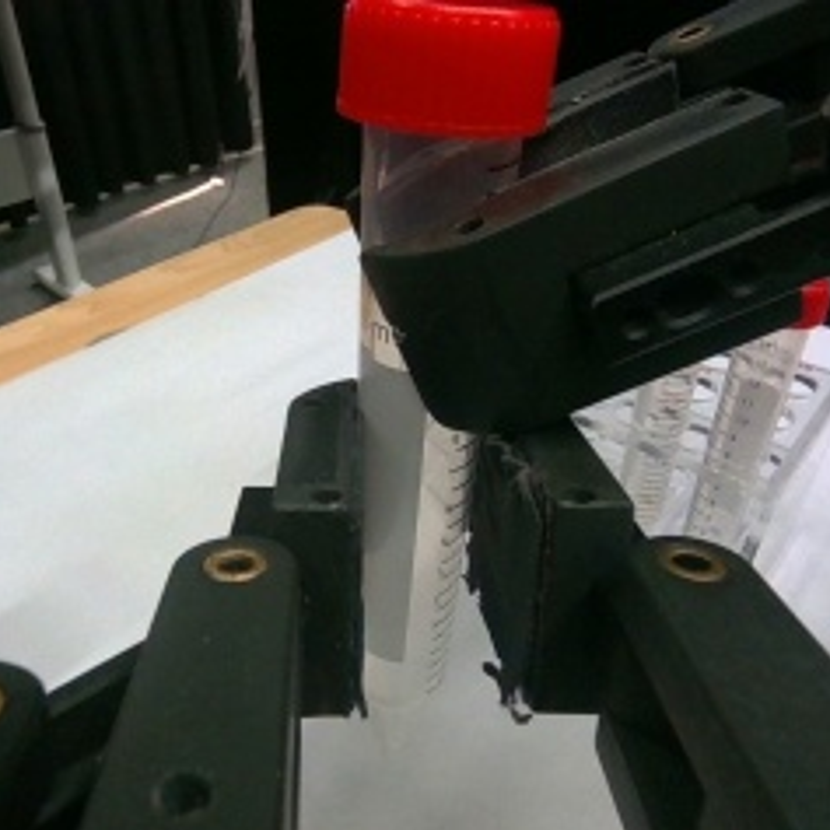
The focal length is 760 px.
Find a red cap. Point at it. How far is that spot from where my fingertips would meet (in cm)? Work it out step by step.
Where the fingertips would meet: at (411, 471), depth ≈ 11.4 cm
Red cap: at (446, 61), depth ≈ 6.3 cm
Ahead = object depth - fingertip depth = 6.3 - 11.4 = -5.1 cm
Right of the fingertips ≈ -0.1 cm
Down from the fingertips ≈ -3.7 cm
Total distance = √(ahead² + right² + down²) = √((-5.1)² + (-0.1)² + (-3.7)²) = 6.3 cm
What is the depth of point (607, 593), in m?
0.073
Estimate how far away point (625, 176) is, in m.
0.062
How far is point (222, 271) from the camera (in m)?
0.543
